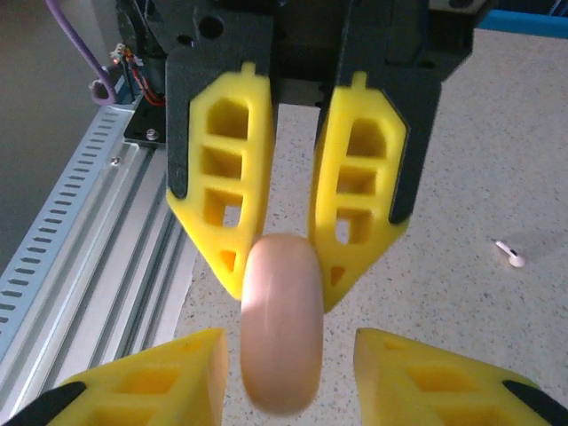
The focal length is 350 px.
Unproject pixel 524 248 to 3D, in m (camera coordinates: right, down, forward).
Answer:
(0.247, 0.033, 0.355)

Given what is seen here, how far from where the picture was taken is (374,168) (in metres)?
0.09

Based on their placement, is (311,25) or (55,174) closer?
(311,25)

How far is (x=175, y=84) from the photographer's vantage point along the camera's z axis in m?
0.09

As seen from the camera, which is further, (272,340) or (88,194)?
(88,194)

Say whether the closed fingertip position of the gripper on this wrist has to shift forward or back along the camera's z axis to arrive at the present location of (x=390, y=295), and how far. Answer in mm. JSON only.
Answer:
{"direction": "forward", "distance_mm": 231}

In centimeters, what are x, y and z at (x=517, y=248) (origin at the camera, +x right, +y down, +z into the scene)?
(24.0, 3.3, 35.6)

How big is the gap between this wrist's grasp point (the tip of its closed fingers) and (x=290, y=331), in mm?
20

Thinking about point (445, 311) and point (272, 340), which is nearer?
point (272, 340)

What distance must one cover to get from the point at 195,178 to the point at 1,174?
1.334ft

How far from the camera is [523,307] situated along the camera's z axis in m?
0.32

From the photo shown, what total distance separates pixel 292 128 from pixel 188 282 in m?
0.22

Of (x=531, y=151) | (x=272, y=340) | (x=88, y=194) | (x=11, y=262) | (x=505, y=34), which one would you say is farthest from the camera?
(x=505, y=34)

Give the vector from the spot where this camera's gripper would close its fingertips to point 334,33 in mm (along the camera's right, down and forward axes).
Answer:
(12, -86, 4)

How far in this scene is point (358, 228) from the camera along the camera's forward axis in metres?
0.10

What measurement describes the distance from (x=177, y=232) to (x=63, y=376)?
0.500ft

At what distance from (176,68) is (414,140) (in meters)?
0.06

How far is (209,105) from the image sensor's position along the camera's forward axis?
87 millimetres

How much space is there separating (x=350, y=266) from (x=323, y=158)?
30mm

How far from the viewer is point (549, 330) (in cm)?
31.3

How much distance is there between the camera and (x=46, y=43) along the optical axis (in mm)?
494

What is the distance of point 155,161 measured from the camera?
0.39m

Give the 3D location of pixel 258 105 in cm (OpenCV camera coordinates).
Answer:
(-0.7, -2.8, 8.7)

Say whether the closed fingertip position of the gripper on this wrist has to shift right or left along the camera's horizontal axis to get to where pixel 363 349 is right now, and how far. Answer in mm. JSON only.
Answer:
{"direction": "right", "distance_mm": 17}

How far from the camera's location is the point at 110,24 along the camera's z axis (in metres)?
0.53

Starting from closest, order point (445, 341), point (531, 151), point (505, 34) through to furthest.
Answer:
1. point (445, 341)
2. point (531, 151)
3. point (505, 34)

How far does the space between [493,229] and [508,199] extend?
0.05 m
